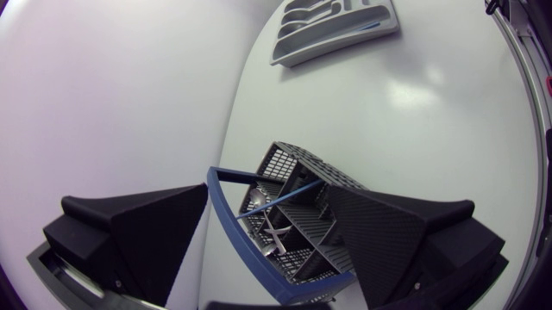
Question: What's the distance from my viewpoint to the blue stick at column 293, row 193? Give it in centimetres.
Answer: 27.9 cm

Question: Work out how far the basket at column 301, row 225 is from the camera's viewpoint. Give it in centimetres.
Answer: 23.7 cm

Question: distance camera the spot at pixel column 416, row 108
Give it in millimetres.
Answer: 248 mm

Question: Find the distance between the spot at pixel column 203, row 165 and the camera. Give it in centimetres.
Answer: 69.2 cm

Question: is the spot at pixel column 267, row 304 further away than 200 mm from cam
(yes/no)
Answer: yes

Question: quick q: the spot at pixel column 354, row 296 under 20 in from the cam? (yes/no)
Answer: yes

